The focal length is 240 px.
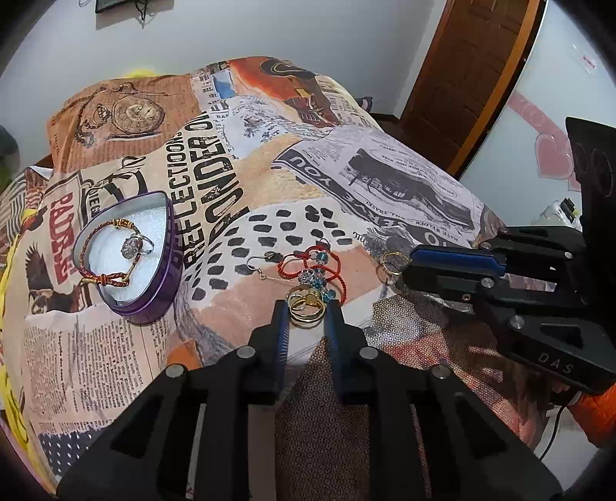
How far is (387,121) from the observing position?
191.2cm

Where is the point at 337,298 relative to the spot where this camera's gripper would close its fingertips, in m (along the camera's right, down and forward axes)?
(0.017, -0.006, 0.003)

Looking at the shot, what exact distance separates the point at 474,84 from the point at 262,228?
1.953 meters

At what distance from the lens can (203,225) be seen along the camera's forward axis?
18.9cm

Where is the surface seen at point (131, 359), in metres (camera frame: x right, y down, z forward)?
(-0.123, 0.077, 0.116)

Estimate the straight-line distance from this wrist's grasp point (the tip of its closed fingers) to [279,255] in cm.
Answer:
3.8

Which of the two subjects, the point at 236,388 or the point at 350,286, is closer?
the point at 236,388

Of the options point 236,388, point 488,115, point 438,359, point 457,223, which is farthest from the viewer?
point 488,115

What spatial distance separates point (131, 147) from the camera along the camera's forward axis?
320 millimetres

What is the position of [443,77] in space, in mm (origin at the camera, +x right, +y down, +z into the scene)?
(1074, -1361, 1284)

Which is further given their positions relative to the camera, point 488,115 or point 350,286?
point 488,115

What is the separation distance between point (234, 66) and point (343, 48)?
44.49 inches

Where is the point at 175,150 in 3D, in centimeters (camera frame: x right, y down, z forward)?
(-15.8, -11.6, 23.0)

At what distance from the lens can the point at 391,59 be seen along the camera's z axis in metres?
1.350

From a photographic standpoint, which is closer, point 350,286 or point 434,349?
point 434,349

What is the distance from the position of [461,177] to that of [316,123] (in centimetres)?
104.0

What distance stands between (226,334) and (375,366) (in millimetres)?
75

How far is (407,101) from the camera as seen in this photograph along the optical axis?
1.688 metres

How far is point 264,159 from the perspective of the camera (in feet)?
0.701

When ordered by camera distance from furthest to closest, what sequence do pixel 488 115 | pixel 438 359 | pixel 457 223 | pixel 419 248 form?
pixel 488 115, pixel 457 223, pixel 419 248, pixel 438 359

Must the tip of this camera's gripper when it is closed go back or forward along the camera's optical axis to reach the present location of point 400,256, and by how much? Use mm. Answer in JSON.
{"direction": "forward", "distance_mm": 30}

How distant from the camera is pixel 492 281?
0.089m

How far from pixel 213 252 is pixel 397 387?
12.9 centimetres

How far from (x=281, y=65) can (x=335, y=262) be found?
658 mm

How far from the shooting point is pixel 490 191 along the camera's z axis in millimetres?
881

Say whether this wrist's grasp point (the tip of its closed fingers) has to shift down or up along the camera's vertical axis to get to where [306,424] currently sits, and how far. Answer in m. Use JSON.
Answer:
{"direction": "down", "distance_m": 0.044}

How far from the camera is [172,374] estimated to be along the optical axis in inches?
2.38
